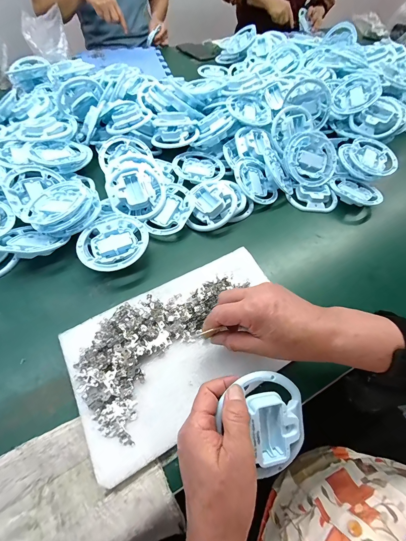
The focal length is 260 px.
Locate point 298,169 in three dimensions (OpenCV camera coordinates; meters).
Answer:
(0.199, -0.210, 0.541)

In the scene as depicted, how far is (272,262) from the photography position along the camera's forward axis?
1.459ft

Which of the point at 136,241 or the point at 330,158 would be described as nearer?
the point at 136,241

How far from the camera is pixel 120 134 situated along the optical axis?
55.7cm

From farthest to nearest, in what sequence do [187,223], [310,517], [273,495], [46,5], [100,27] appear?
1. [100,27]
2. [46,5]
3. [187,223]
4. [273,495]
5. [310,517]

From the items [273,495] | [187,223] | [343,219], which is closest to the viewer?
[273,495]

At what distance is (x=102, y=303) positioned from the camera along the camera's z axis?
1.253 ft

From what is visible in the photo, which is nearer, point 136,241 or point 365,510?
point 365,510

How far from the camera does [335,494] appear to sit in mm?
320

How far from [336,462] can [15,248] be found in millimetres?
568

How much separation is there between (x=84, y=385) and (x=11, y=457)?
0.304 ft

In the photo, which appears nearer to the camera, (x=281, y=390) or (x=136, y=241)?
(x=281, y=390)

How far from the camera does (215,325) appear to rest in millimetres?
289

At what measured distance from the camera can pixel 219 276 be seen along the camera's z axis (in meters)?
0.407

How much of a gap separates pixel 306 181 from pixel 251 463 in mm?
505

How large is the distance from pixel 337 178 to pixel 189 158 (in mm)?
326

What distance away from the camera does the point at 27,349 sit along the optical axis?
1.124 feet

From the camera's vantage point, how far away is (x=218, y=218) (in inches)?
19.16

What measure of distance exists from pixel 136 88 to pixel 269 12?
1.007m

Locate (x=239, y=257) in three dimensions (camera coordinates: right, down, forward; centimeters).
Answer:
(6.0, -2.1, 43.1)

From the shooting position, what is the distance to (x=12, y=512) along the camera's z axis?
9.73 inches

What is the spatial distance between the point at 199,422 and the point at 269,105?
0.654 metres

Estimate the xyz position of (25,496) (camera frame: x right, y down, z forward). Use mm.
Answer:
(-173, 222, 254)
